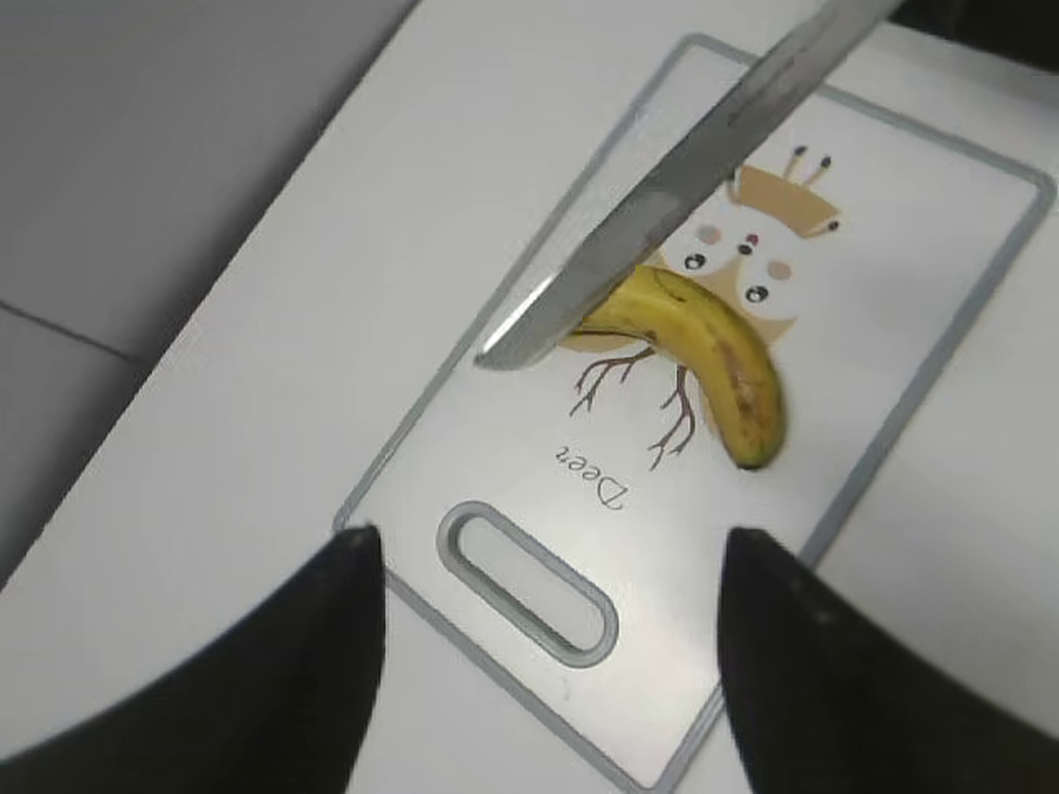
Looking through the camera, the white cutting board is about 0.412 m away.
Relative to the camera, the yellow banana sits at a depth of 0.381 m.
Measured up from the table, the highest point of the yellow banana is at 0.038 m.
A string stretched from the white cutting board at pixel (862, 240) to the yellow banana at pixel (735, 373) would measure 0.103 m.
